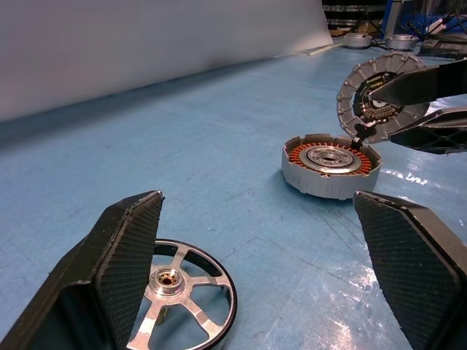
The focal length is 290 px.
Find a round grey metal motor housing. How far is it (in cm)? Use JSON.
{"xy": [326, 174], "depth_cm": 25.5}
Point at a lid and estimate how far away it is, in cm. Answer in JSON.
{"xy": [355, 109], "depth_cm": 30.3}
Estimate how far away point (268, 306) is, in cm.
17.8
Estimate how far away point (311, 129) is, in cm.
42.0
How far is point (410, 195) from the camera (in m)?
0.276
